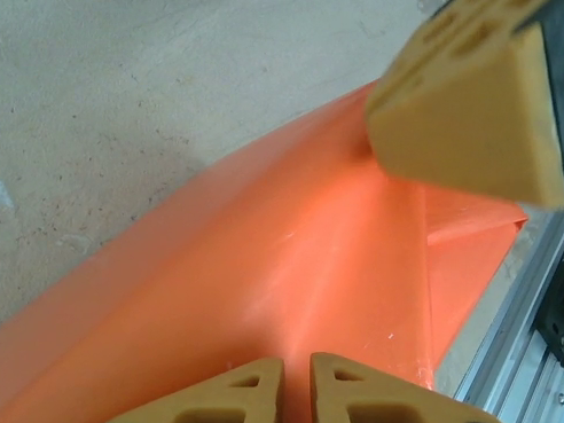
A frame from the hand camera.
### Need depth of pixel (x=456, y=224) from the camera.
5.2 in

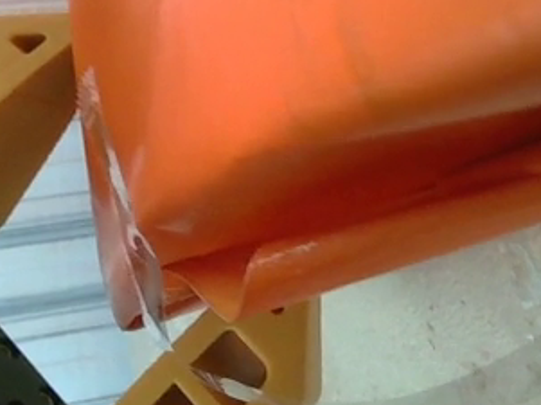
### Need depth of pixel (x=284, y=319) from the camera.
4.7 in

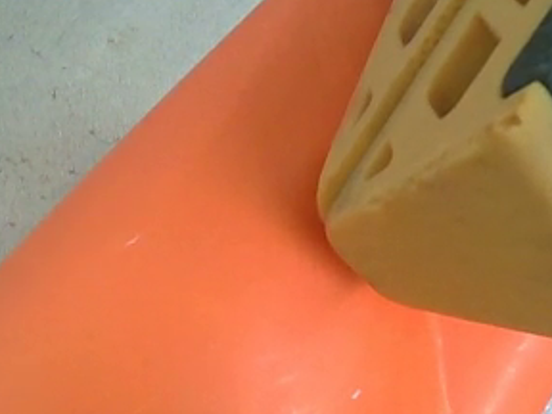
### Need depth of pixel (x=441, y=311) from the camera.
3.5 in

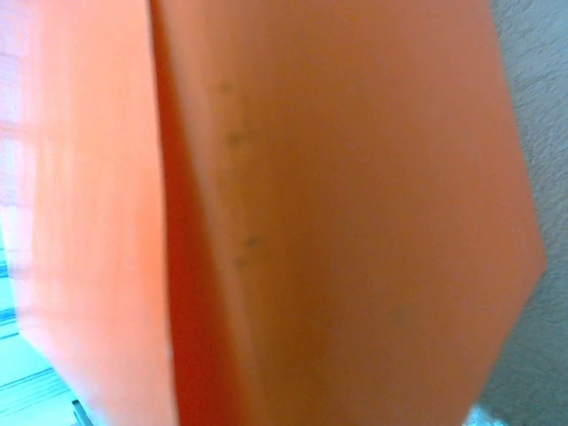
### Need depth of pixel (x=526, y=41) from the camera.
2.6 in

